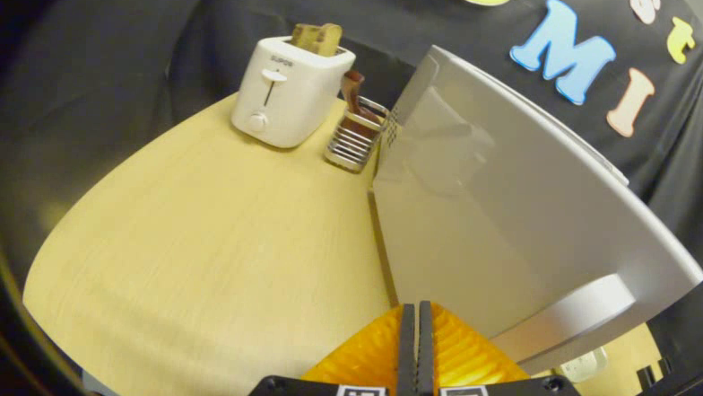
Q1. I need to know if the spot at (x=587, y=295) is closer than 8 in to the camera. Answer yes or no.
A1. Yes.

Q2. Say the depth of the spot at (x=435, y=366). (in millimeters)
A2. It's 88 mm away.

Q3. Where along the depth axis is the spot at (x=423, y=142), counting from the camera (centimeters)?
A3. Approximately 33.1 cm.

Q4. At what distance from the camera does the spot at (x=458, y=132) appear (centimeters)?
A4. It's 26.1 cm away.

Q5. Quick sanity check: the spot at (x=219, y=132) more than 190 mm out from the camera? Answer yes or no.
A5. Yes.

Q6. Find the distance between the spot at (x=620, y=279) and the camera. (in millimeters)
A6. Looks like 85 mm.

